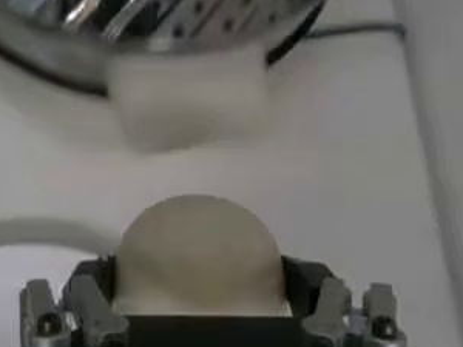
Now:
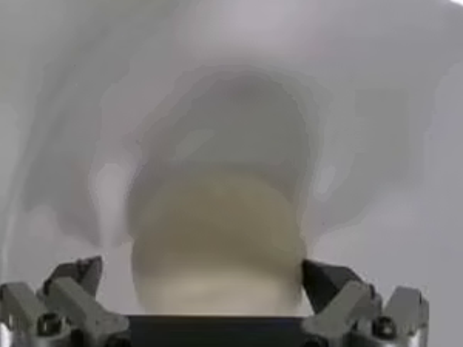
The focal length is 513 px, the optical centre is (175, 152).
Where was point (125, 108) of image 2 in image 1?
out of view
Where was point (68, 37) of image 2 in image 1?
out of view
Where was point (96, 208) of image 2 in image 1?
out of view
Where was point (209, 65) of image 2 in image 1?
out of view
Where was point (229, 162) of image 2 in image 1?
out of view
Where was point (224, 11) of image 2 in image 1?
out of view
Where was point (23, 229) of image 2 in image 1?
out of view
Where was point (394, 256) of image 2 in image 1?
out of view
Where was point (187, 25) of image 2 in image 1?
out of view
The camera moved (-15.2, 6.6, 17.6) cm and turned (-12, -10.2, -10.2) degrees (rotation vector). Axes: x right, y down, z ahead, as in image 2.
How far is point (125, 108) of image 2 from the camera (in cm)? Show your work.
Same point in image 1: out of view, so can't triangulate
Depth by eye ≈ 24.2 cm
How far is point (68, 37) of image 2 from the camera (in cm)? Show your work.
Same point in image 1: out of view, so can't triangulate
Depth by eye ≈ 26.0 cm
